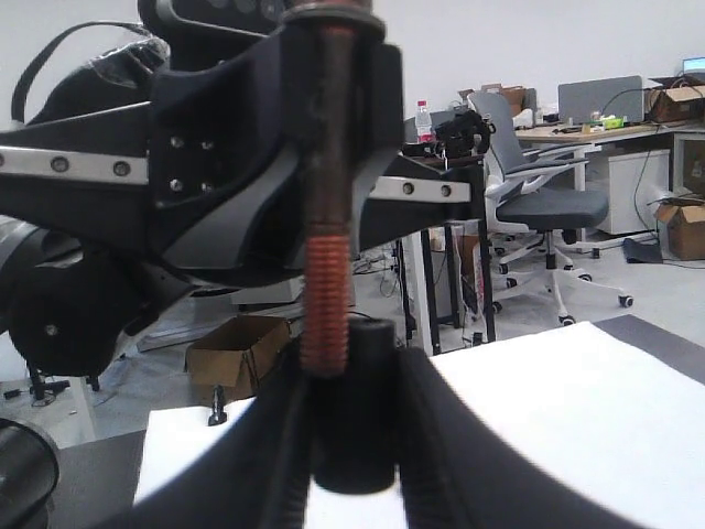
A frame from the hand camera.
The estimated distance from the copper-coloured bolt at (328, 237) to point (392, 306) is 269 cm.
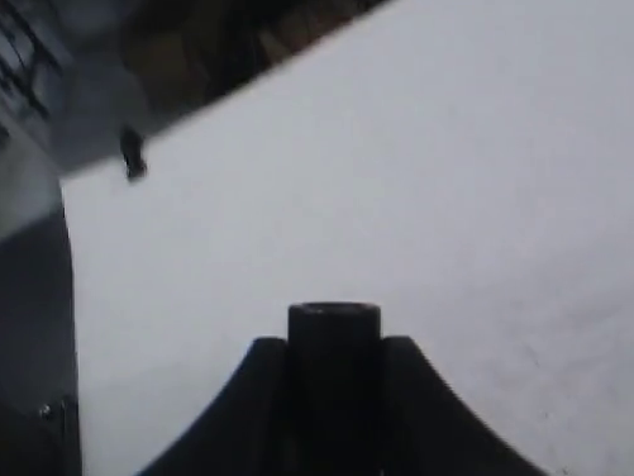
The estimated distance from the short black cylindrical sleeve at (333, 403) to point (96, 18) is 293 cm.
